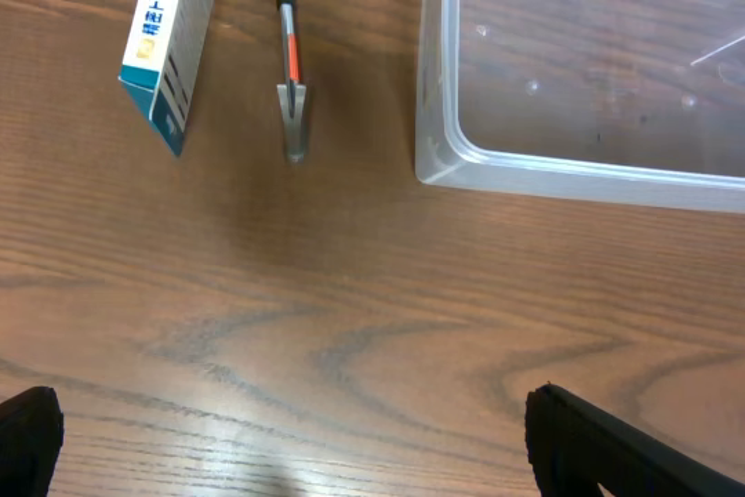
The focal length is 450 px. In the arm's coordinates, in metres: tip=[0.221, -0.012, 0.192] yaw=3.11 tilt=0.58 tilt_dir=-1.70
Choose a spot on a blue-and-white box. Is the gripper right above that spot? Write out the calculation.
Blue-and-white box: at (170, 21)
Going straight down, the gripper lands at: (284, 337)
Offset right in the picture ≈ -0.064 m
Offset up in the picture ≈ 0.171 m
Picture right, in the arm's axes = (cos(yaw), sin(yaw)) = (cos(3.11), sin(3.11)) = (-1.000, 0.032)
Picture up, in the arm's axes = (-sin(yaw), cos(yaw)) = (-0.032, -1.000)
Move = offset right × picture right + offset up × picture up = -0.064 × (-1.000, 0.032) + 0.171 × (-0.032, -1.000) = (0.059, -0.173) m
Target = tip + move = (0.221, -0.012) + (0.059, -0.173) = (0.280, -0.185) m
Distance to move = √(0.059² + (-0.173)²) = 0.183 m
Lined up (within 0.02 m)? 0.183 ≥ 0.02, so no
